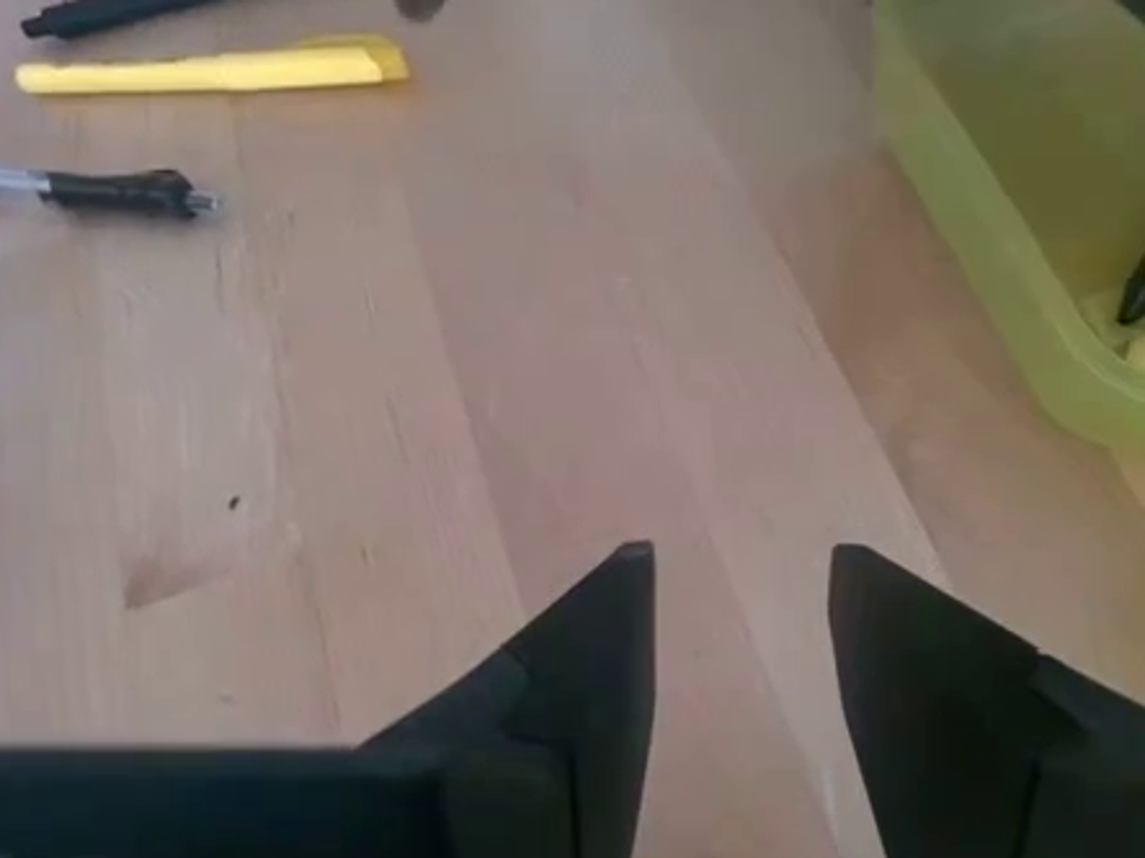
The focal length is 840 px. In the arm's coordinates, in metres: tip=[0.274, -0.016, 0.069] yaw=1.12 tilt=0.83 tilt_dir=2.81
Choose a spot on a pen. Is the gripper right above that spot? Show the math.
Pen: pixel (24, 186)
Going straight down, the gripper lands at: (764, 697)
Offset right in the image ≈ -0.219 m
Offset up in the image ≈ 0.155 m
Image right, in the arm's axes = (cos(yaw), sin(yaw)) = (cos(1.12), sin(1.12)) = (0.436, 0.900)
Image up, in the arm's axes = (-sin(yaw), cos(yaw)) = (-0.900, 0.436)
Move = offset right * image right + offset up * image up = -0.219 * (0.436, 0.900) + 0.155 * (-0.900, 0.436) = (-0.235, -0.130) m
Target = tip + move = (0.274, -0.016) + (-0.235, -0.130) = (0.039, -0.146) m
Length of the move = sqrt((-0.235)^2 + (-0.130)^2) = 0.269 m
Lined up (within 0.02 m)? 0.269 >= 0.02, so no
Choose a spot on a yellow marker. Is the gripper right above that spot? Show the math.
Yellow marker: pixel (207, 70)
Going straight down, the gripper lands at: (764, 697)
Offset right in the image ≈ -0.168 m
Offset up in the image ≈ 0.195 m
Image right, in the arm's axes = (cos(yaw), sin(yaw)) = (cos(1.12), sin(1.12)) = (0.436, 0.900)
Image up, in the arm's axes = (-sin(yaw), cos(yaw)) = (-0.900, 0.436)
Move = offset right * image right + offset up * image up = -0.168 * (0.436, 0.900) + 0.195 * (-0.900, 0.436) = (-0.249, -0.066) m
Target = tip + move = (0.274, -0.016) + (-0.249, -0.066) = (0.025, -0.082) m
Length of the move = sqrt((-0.249)^2 + (-0.066)^2) = 0.258 m
Lined up (within 0.02 m)? 0.258 >= 0.02, so no
